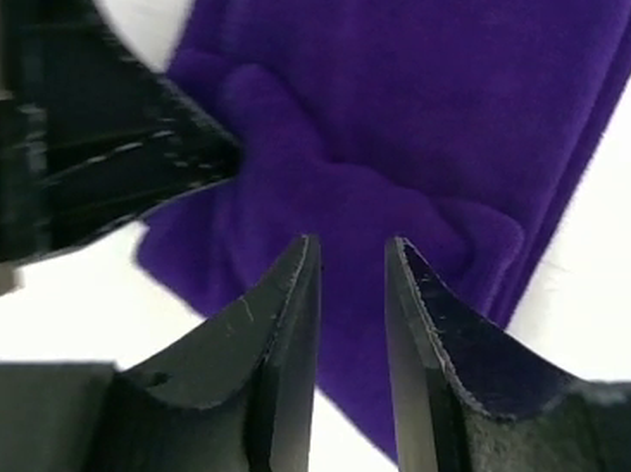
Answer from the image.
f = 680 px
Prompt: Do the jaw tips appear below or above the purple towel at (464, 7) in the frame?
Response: In the frame, the jaw tips are below the purple towel at (464, 7).

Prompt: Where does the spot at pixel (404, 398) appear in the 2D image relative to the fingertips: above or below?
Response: The spot at pixel (404, 398) appears below the fingertips in the 2D image.

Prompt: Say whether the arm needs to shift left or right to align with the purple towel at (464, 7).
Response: For the purple towel at (464, 7), it's right.

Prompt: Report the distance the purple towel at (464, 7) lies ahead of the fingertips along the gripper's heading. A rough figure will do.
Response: 4 in in the pointing direction.

